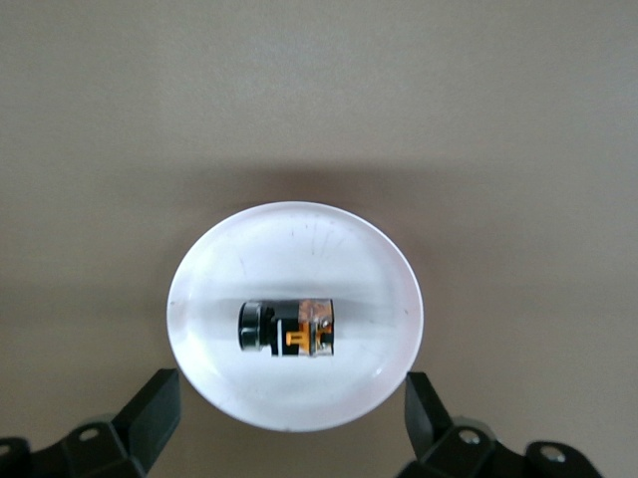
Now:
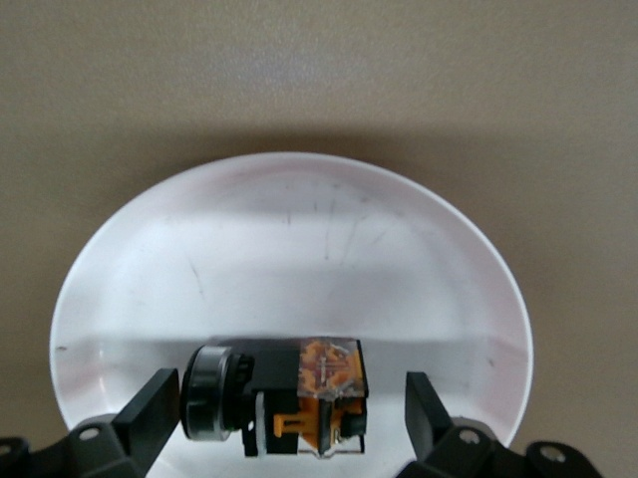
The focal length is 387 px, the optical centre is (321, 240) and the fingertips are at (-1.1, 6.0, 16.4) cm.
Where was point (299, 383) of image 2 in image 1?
[298, 317]
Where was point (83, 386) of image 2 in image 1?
[180, 325]
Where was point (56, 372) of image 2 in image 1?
[169, 316]
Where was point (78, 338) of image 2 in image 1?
[180, 298]
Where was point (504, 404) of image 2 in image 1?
[411, 335]
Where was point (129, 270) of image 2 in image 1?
[206, 263]
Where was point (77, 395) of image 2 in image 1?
[177, 330]
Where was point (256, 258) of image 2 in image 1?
[275, 254]
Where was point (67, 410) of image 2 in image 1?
[172, 339]
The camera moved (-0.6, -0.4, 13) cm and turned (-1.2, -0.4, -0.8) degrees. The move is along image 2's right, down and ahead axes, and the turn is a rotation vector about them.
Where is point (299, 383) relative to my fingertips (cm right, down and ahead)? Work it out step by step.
In image 1: (298, 317)
Lens distortion: small
Corrected for the turn = (298, 317) rotated by (1.2, 0.4, 0.8) degrees = (300, 308)
Parallax in y = 308 - 383 = -75 px
Pixels from centre = 308 - 240 = 68 px
Depth = (focal length * move down - pixels from centre * move ahead) / parallax = (387 * (-0.4) - 68 * 13) / (-75) = (-154.8 - 884) / (-75) = -1038.8 / (-75) = 13.9 cm
Right of the camera = (x - centre x) * depth / focal length = (299 - 321) * 13.9 / 387 = -0.8 cm
Down from the camera = (y - centre y) * depth / focal length = (383 - 240) * 13.9 / 387 = 5.1 cm
From the fingertips = (right, down, depth) - fingertips = (-0.8, 5.1, 13.9) - (-1.1, 6.0, 16.4) = (0.3, -0.9, -2.5) cm
Would the fingertips close on that exact spot? maybe
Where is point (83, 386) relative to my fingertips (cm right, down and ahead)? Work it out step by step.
In image 1: (180, 325)
Lens distortion: small
Corrected for the turn = (180, 325) rotated by (1.2, 0.4, 0.8) degrees = (183, 314)
Parallax in x = 183 - 83 = 100 px
Pixels from centre = 183 - 321 = -138 px
Depth = (focal length * move right - pixels from centre * move ahead) / parallax = (387 * (-0.6) - (-138) * 13) / 100 = (-232.2 - (-1794)) / 100 = 1561.8 / 100 = 15.6 cm
Right of the camera: about -9.7 cm
Down from the camera: about 6.0 cm
From the fingertips = (right, down, depth) - fingertips = (-9.7, 6.0, 15.6) - (-1.1, 6.0, 16.4) = (-8.6, 0.0, -0.8) cm
Would the fingertips close on that exact spot? no
